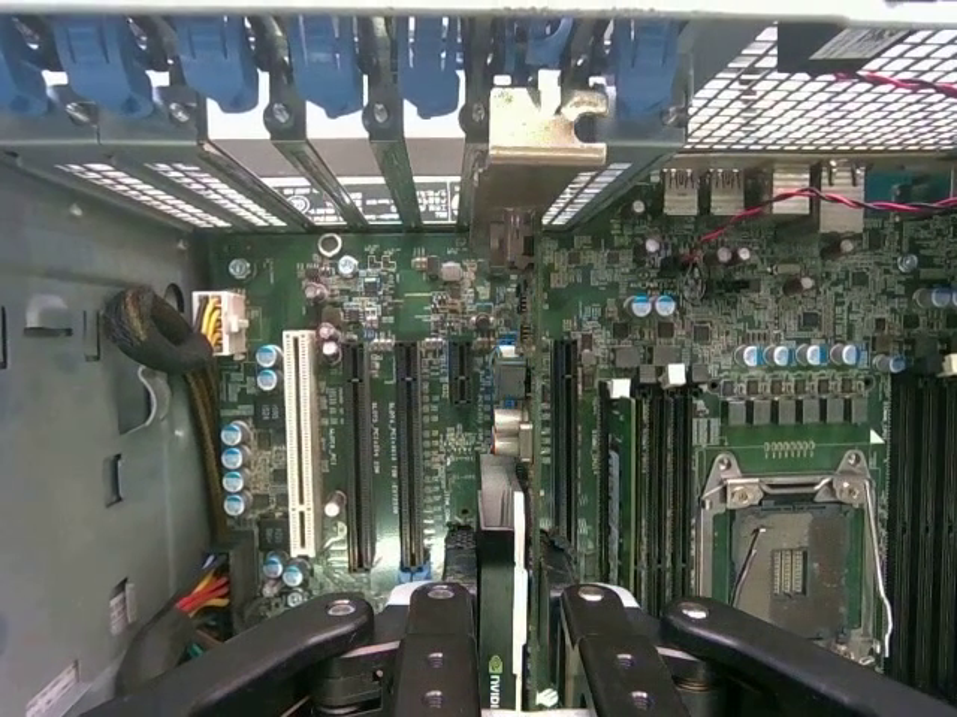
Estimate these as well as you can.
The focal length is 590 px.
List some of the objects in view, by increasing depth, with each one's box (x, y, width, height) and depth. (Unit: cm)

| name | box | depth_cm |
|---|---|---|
| blue plastic latch | [52, 16, 102, 102] | 10.5 |
| blue plastic latch | [172, 15, 87, 99] | 10.6 |
| blue plastic latch | [286, 15, 77, 103] | 10.9 |
| blue plastic latch | [610, 19, 69, 101] | 10.9 |
| blue plastic latch | [526, 18, 47, 51] | 11.2 |
| blue plastic latch | [396, 16, 63, 102] | 11.2 |
| white power connector | [191, 291, 59, 67] | 21.0 |
| white expansion slot | [283, 330, 40, 227] | 22.0 |
| black expansion slot | [447, 341, 26, 64] | 22.5 |
| black expansion slot | [393, 342, 33, 229] | 22.9 |
| black expansion slot | [342, 342, 33, 230] | 23.2 |
| black expansion slot | [550, 339, 29, 208] | 23.2 |
| black expansion slot | [633, 385, 61, 232] | 23.6 |
| black memory slot | [598, 381, 14, 202] | 23.9 |
| green motherboard | [209, 182, 748, 481] | 24.0 |
| black memory slot | [887, 375, 34, 309] | 24.2 |
| black expansion slot | [887, 375, 70, 326] | 24.6 |
| black memory slot | [912, 378, 29, 312] | 24.7 |

